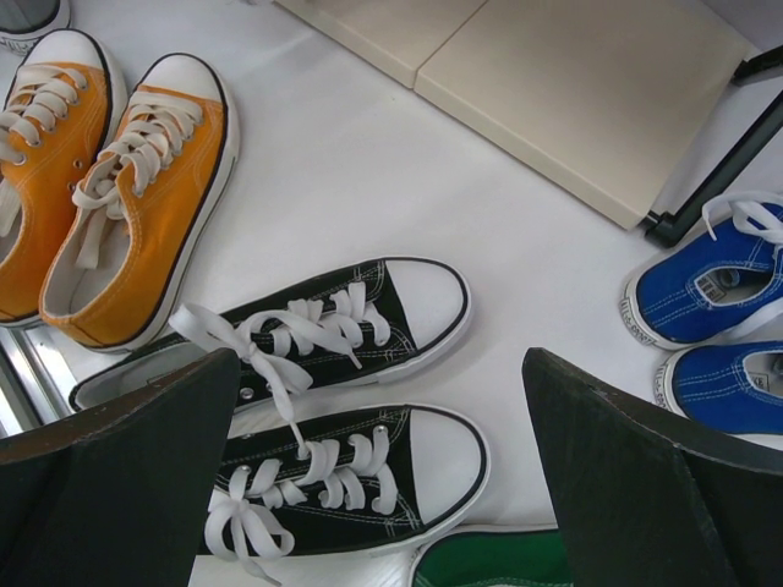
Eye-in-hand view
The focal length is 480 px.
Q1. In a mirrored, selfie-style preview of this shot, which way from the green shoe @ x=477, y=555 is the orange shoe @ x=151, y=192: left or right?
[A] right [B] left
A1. A

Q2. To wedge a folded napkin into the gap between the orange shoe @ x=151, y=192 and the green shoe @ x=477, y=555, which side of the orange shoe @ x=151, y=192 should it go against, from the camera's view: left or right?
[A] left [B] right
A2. B

